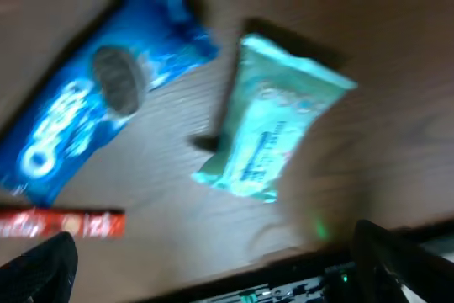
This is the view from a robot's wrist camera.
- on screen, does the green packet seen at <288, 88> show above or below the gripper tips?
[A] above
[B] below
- [A]
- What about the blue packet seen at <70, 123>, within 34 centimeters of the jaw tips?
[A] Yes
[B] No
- [A]
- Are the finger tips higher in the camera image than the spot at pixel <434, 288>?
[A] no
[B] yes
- [B]
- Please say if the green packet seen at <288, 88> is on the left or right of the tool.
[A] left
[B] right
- [B]
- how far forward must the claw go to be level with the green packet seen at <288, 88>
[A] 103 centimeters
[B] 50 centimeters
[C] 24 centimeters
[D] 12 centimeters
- [D]
